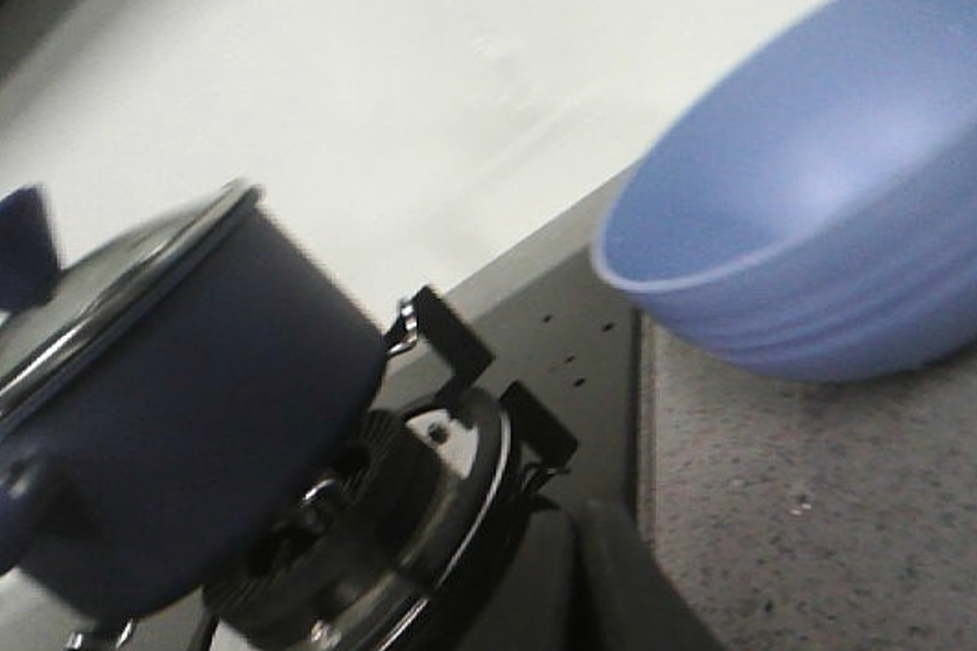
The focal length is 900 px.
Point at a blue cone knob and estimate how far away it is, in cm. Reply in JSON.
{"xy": [21, 253], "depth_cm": 31.9}
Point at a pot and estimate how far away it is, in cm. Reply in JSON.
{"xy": [181, 375], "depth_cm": 29.0}
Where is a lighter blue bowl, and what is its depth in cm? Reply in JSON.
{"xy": [828, 176], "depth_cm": 33.0}
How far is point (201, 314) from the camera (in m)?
0.295
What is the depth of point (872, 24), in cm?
30.4
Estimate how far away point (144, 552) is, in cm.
29.6
